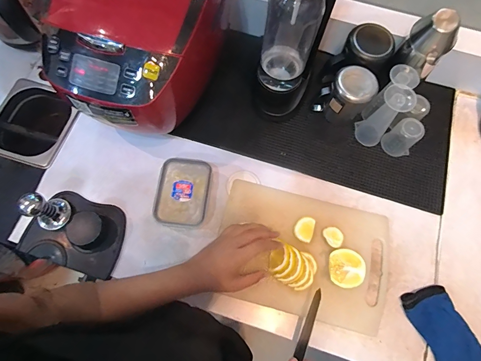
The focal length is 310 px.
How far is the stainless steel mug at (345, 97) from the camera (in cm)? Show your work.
Edge pixels: (369, 69), (325, 118)
Real size ≈ 12.8 cm
Size in pixels = √((369 − 325)² + (118 − 69)²) = 66 px
Distance from the camera = focal length × real size ÷ size in pixels = 310 × 12.8 ÷ 66 = 60.1 cm
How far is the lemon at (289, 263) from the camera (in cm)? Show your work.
Edge pixels: (269, 257), (313, 278)
Real size ≈ 8.4 cm
Size in pixels = √((313 − 269)² + (278 − 257)²) = 49 px
Distance from the camera = focal length × real size ÷ size in pixels = 310 × 8.4 ÷ 49 = 53.1 cm
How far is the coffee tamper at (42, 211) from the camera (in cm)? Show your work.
Edge pixels: (17, 202), (71, 215)
Real size ≈ 9.5 cm
Size in pixels = √((71 − 17)² + (215 − 202)²) = 56 px
Distance from the camera = focal length × real size ÷ size in pixels = 310 × 9.5 ÷ 56 = 52.6 cm
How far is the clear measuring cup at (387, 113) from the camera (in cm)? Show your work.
Edge pixels: (411, 88), (358, 141)
Real size ≈ 14.1 cm
Size in pixels = √((411 − 358)² + (141 − 88)²) = 75 px
Distance from the camera = focal length × real size ÷ size in pixels = 310 × 14.1 ÷ 75 = 58.3 cm
